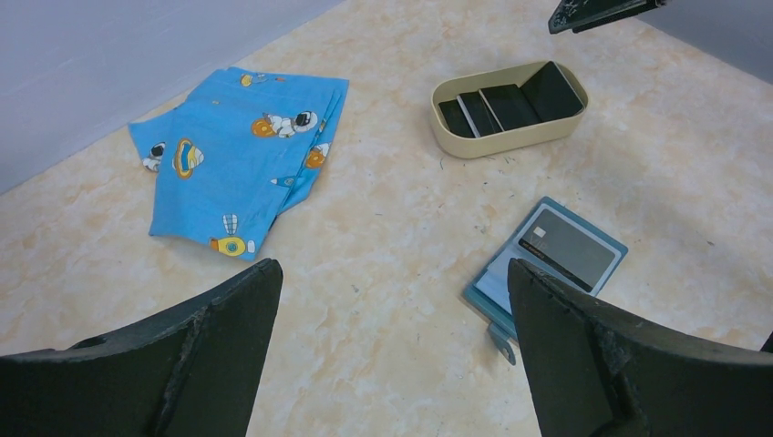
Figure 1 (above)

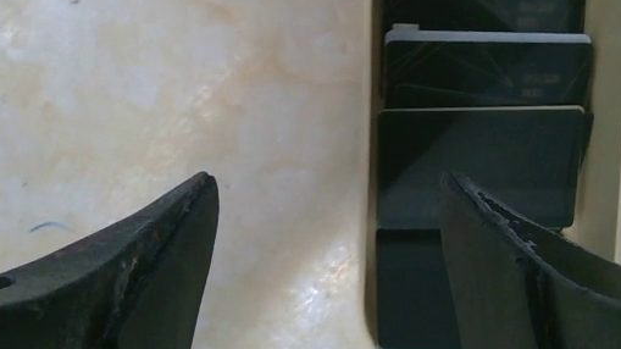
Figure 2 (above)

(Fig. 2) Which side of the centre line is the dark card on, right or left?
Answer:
Right
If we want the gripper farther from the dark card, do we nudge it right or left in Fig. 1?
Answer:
Left
